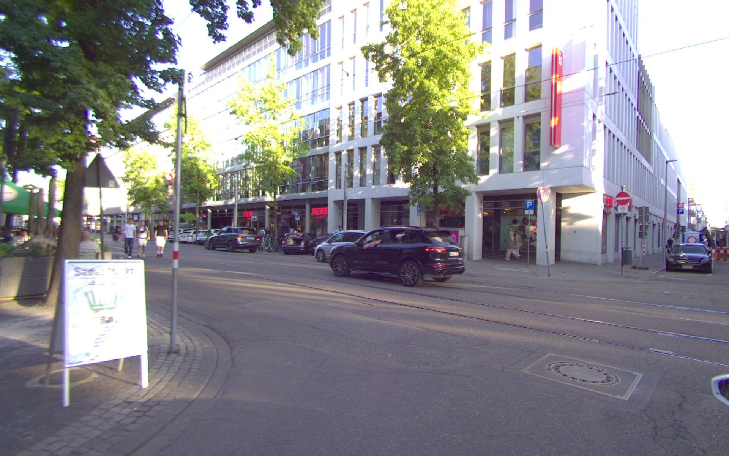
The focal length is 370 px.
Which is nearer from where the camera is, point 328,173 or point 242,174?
point 328,173

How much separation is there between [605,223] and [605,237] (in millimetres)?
839

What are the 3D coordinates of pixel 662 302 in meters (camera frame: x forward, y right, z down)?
(8.61, 6.80, 1.59)

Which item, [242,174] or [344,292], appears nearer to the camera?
[344,292]

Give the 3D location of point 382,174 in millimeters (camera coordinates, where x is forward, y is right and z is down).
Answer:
(25939, 1077, -3718)

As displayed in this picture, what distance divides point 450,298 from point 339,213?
72.5 ft

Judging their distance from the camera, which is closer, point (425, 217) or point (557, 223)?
point (557, 223)

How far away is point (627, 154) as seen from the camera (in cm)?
2779

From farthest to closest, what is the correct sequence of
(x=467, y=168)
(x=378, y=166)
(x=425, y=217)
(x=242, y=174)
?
(x=242, y=174)
(x=425, y=217)
(x=378, y=166)
(x=467, y=168)

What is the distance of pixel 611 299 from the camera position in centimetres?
888

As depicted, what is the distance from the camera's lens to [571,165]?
1784 centimetres

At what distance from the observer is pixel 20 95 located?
578 centimetres

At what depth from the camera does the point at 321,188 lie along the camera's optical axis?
3053 cm

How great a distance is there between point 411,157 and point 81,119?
12809 millimetres

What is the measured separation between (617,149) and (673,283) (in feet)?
51.8

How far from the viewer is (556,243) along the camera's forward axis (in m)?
21.7

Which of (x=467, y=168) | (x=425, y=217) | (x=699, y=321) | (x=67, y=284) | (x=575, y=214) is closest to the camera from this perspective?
(x=67, y=284)

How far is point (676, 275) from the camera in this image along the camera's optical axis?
1544 cm

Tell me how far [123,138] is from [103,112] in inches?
20.9

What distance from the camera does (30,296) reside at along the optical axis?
300 inches

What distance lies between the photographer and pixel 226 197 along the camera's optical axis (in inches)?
1629

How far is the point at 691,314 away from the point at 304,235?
21.8m

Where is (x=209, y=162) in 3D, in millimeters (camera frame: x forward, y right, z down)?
(39750, -16836, -7029)
